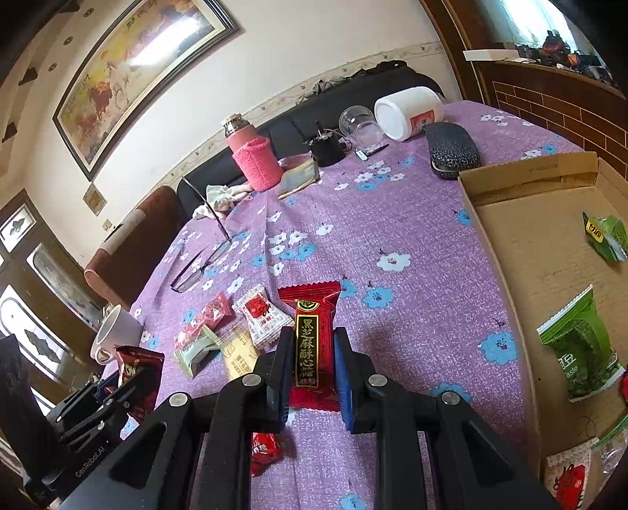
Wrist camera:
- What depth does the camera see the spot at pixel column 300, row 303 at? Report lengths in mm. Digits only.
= 127
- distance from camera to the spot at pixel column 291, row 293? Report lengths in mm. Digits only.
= 132
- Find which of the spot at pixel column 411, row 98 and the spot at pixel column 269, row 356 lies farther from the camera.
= spot at pixel column 411, row 98
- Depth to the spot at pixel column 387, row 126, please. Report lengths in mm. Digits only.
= 357
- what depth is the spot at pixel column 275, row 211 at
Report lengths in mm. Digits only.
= 373
